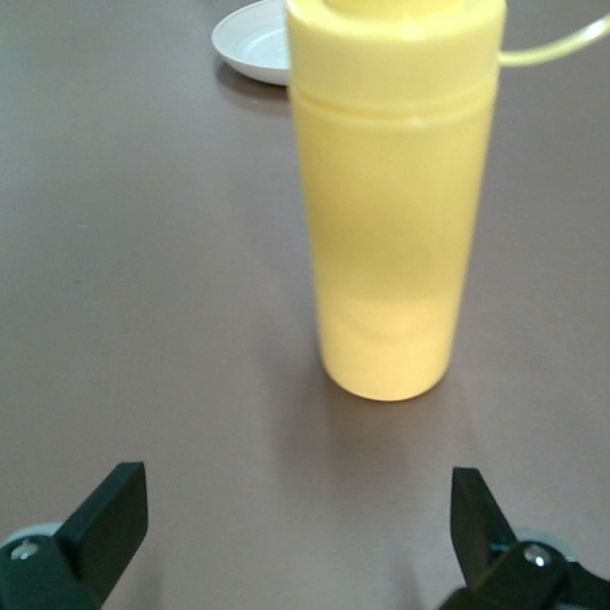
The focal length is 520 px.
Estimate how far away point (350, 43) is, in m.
0.13
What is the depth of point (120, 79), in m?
0.49
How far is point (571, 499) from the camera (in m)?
0.20
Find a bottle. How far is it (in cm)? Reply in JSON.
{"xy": [393, 42], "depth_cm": 12.3}
